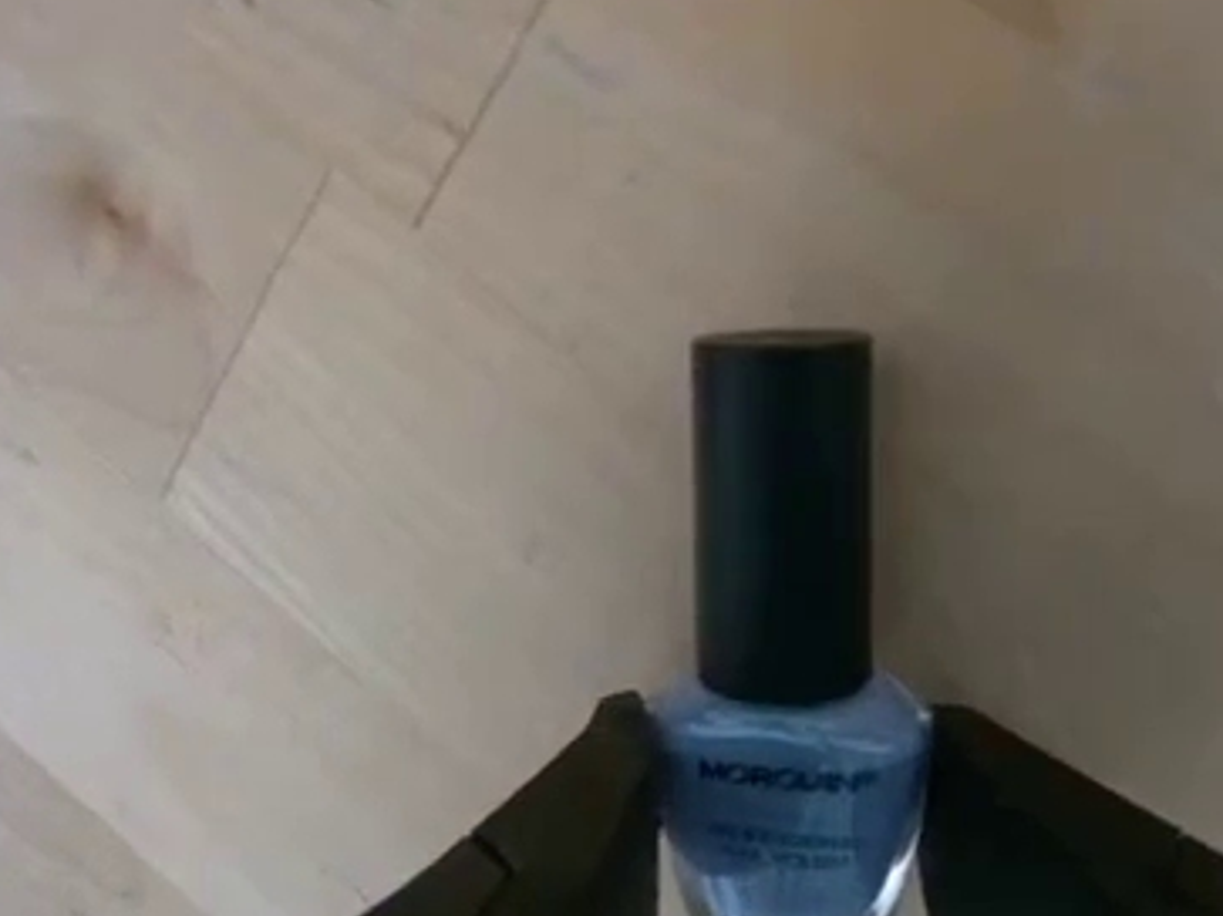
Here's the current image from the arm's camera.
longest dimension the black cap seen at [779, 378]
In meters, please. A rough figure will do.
0.03 m.
